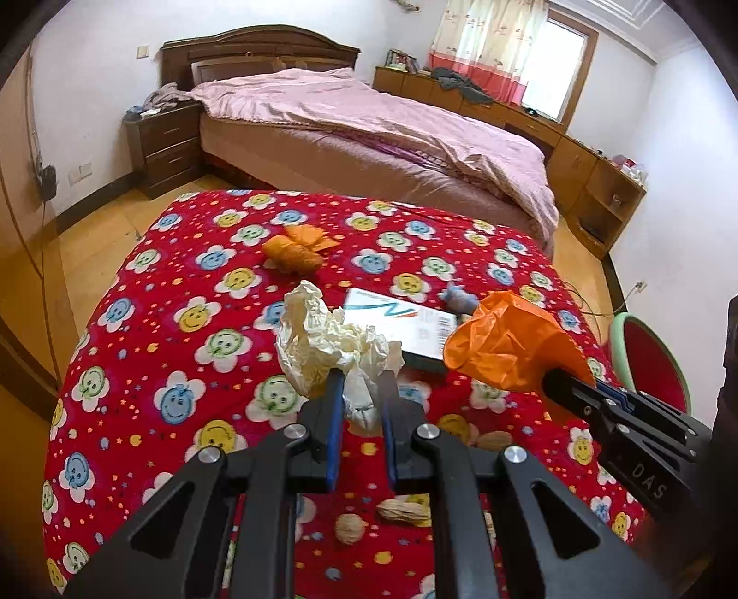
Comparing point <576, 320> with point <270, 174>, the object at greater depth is point <270, 174>.
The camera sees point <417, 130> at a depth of 878 mm.
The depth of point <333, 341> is 121 mm.
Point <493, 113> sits 2308 mm from the camera.
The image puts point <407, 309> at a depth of 221 mm.
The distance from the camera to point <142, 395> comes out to 149 mm.
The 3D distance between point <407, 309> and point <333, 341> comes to 111 mm.
